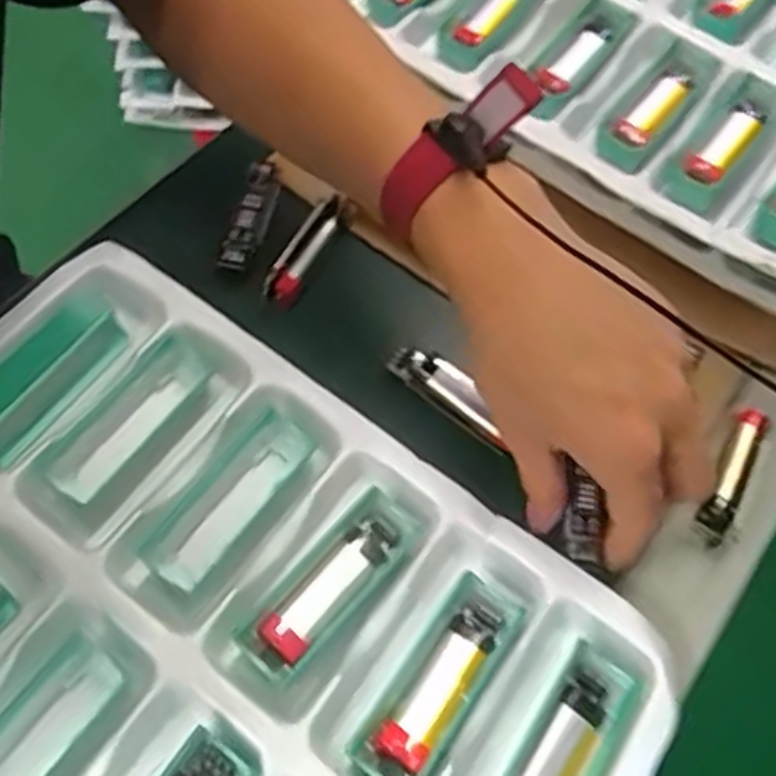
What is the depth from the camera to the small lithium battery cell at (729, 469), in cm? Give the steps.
Opposite edges: (760, 410), (705, 545)
Physical size across the line of sight ≈ 6.4 cm
Apparent size = √((760 - 705)² + (545 - 410)²) = 146 px
Focal length ≈ 870 px
Depth = focal length × physical size / apparent size = 870 × 6.4 / 146 = 38.1 cm
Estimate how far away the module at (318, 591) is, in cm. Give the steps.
Opposite edges: (382, 522), (265, 657)
Physical size across the line of sight ≈ 7.0 cm
Apparent size = √((382 - 265)² + (657 - 522)²) = 179 px
Depth = focal length × physical size / apparent size = 870 × 7.0 / 179 = 34.0 cm
